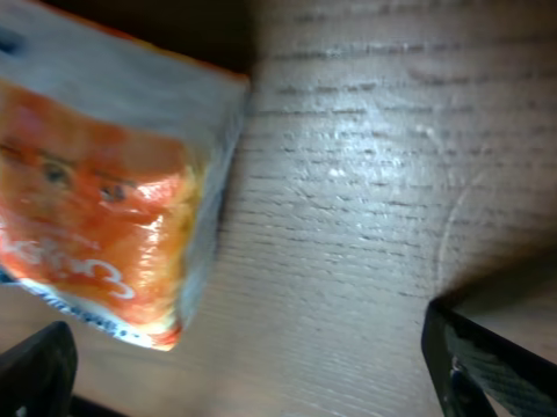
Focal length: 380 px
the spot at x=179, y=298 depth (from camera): 0.08 m.
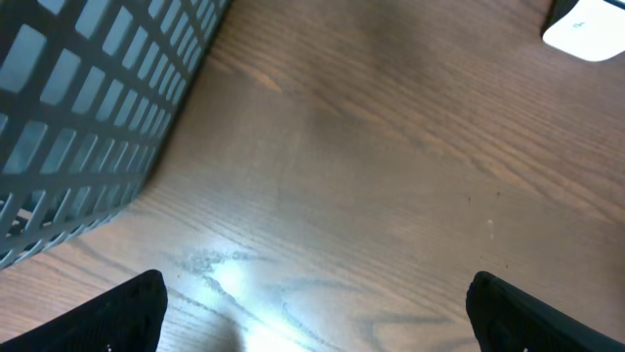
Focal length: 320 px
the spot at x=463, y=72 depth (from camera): 0.39 m.
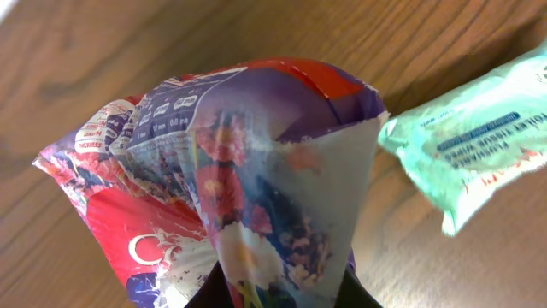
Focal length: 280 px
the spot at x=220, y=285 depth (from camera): 0.06 m.
